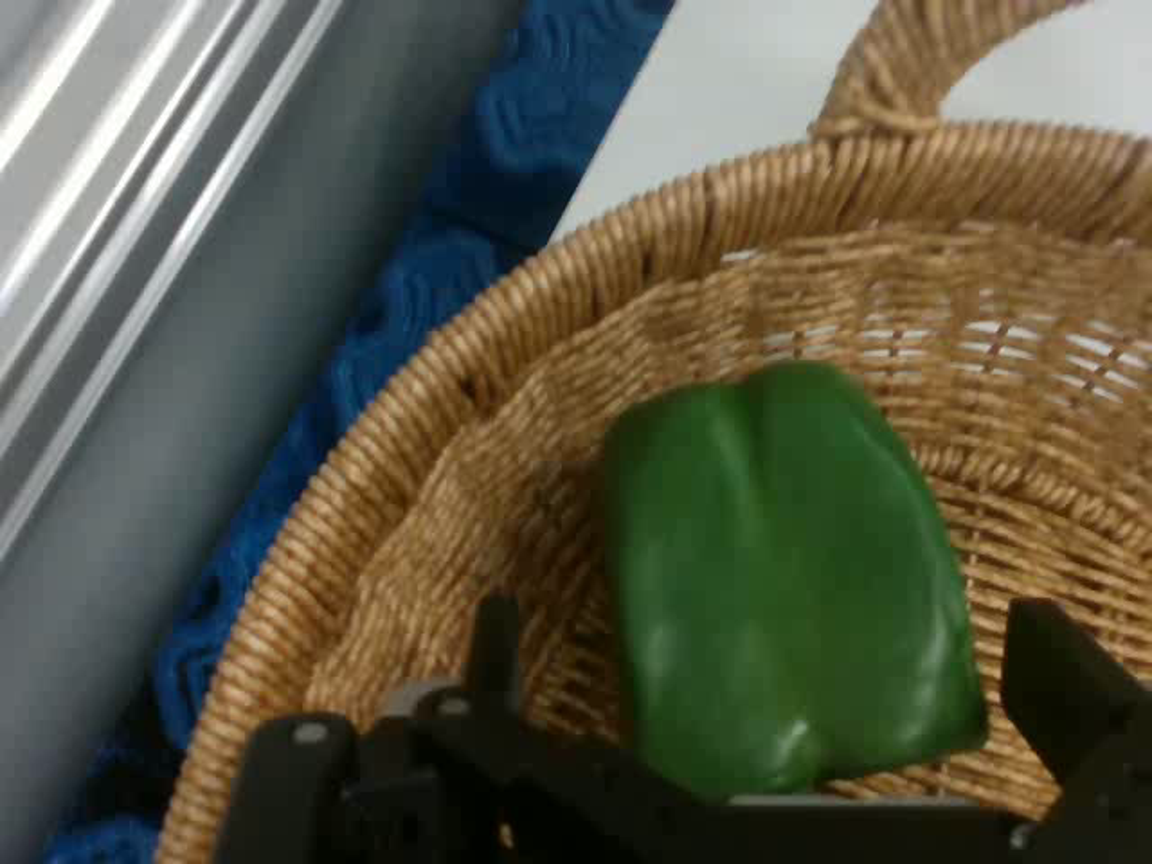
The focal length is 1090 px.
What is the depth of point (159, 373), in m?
0.467
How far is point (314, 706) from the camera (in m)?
0.194
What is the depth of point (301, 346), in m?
0.580
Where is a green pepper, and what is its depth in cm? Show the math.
Location: (794, 611)
Edges: (745, 380), (819, 780)
Size in the image = sqrt((819 - 745)^2 + (780 - 380)^2) = 407 px
Real size ≈ 7.2 cm
Distance = focal length * real size / size in the image = 1090 * 7.2 / 407 = 19.3 cm
